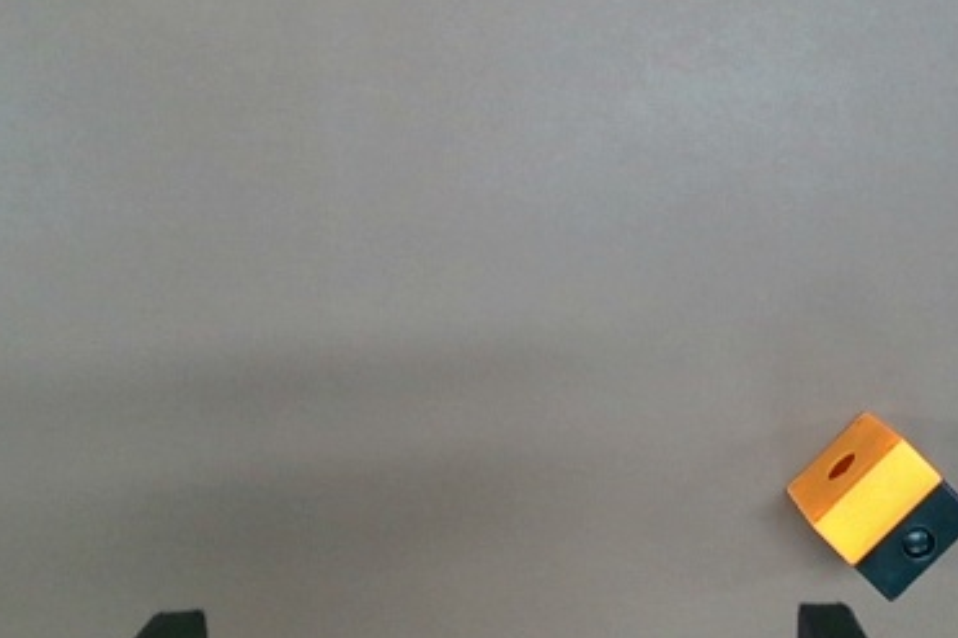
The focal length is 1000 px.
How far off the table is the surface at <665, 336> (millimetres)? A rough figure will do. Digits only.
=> 0
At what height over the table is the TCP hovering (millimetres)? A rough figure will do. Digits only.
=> 465
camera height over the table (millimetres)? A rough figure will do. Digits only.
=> 623
